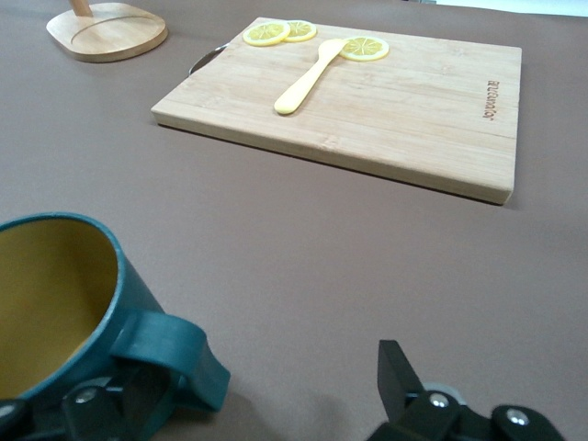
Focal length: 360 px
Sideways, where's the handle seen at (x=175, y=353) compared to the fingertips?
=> left by 3.1 cm
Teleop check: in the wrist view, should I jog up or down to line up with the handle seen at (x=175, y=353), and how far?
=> up by 2.1 cm
